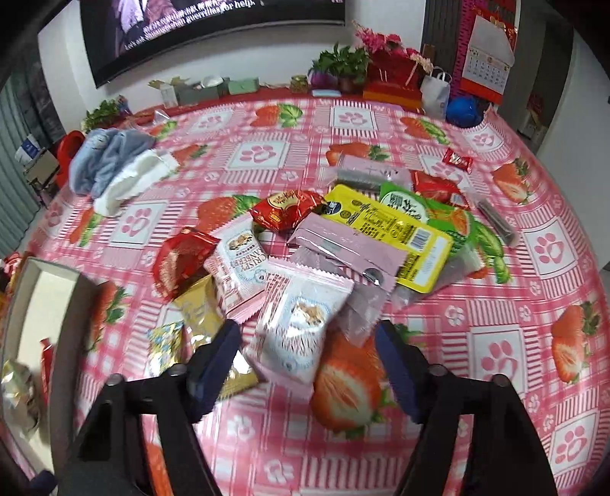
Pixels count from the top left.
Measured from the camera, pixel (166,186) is 25.5 cm away.
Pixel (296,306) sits 13.9 cm from the camera.
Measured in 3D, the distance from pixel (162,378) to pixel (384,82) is 141.4 cm.
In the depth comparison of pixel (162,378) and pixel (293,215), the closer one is pixel (162,378).
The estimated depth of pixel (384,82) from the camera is 94.6 cm.
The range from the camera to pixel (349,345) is 15.5 cm.
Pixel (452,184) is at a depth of 22.2 cm.
